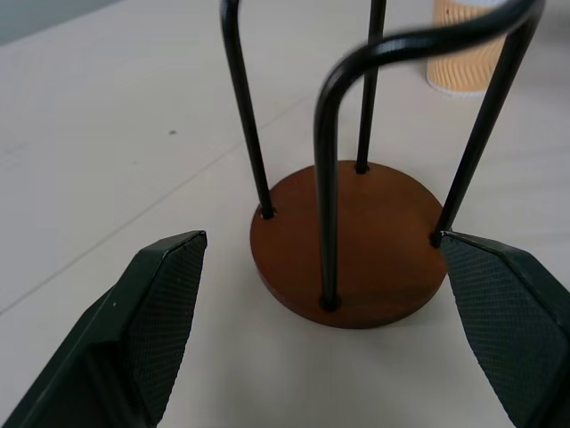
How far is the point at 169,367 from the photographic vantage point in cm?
7.5

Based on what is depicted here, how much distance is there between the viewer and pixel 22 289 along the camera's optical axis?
0.214 metres

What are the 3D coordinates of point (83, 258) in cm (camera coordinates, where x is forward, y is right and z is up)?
(22.4, -13.0, -2.7)

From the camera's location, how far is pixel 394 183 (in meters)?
0.213

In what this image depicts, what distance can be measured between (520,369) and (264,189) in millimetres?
145

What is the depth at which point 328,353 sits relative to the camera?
15.9 cm

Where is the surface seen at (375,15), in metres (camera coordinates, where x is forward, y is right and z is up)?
(0.149, 0.039, 0.086)

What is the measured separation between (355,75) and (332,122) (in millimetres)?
13

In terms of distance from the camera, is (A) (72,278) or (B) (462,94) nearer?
(A) (72,278)

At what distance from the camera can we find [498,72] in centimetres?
10.9

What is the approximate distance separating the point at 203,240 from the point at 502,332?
0.078 m

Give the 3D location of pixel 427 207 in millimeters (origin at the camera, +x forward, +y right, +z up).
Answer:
(196, 80, 5)

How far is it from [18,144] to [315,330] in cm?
32.8

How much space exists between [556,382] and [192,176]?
239mm

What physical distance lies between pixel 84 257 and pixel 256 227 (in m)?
0.117

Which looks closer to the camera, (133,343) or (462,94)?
(133,343)

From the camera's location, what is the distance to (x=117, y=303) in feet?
0.209

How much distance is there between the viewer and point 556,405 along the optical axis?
61 millimetres

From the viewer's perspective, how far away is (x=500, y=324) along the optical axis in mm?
75

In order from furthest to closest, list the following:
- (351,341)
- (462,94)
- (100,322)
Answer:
1. (462,94)
2. (351,341)
3. (100,322)

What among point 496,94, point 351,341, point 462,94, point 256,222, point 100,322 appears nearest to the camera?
point 100,322

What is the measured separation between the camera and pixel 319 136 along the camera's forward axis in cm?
9.0

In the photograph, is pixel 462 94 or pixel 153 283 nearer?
pixel 153 283
